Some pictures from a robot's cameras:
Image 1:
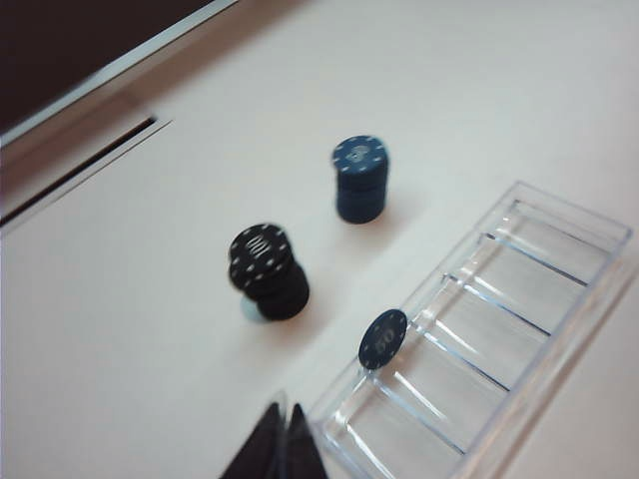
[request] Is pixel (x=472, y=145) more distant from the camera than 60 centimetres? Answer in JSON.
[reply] {"result": false}
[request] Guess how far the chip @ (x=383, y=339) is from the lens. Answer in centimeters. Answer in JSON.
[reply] {"result_cm": 25.7}
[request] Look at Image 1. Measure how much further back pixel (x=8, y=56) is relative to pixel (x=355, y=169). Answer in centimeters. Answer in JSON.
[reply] {"result_cm": 16.4}
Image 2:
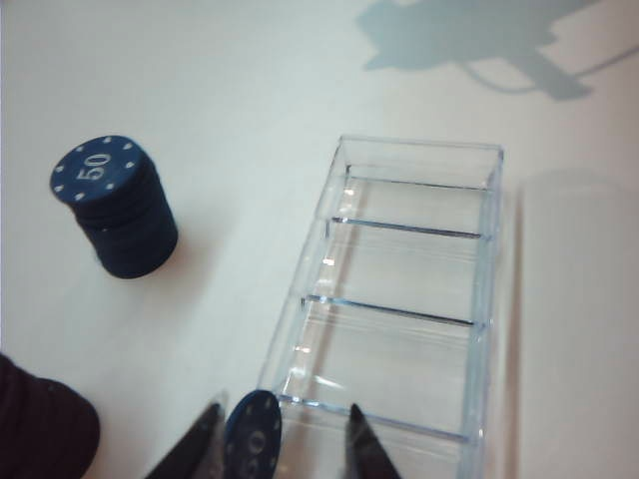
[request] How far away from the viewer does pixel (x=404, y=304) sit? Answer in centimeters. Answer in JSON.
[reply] {"result_cm": 19.1}
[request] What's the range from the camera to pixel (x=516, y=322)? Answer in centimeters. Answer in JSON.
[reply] {"result_cm": 18.0}
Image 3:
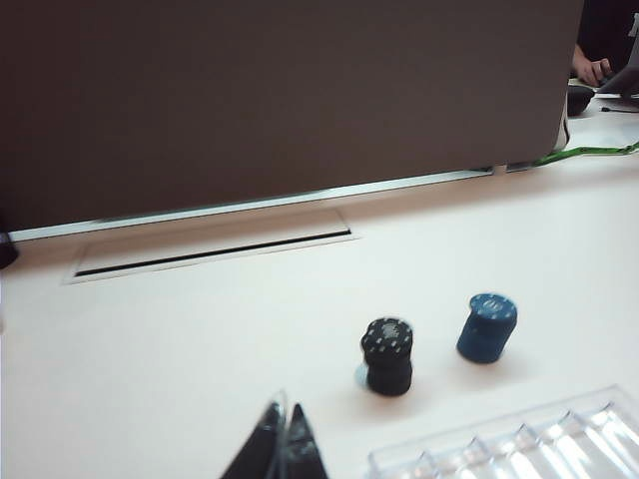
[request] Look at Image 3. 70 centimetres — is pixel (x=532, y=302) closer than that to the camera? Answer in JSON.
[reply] {"result": true}
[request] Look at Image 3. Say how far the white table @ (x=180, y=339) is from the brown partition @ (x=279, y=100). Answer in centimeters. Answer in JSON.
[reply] {"result_cm": 36.5}
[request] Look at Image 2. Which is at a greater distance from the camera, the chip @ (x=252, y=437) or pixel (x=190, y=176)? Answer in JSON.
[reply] {"result": "pixel (x=190, y=176)"}
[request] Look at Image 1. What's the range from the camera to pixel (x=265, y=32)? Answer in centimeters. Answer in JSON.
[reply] {"result_cm": 56.1}
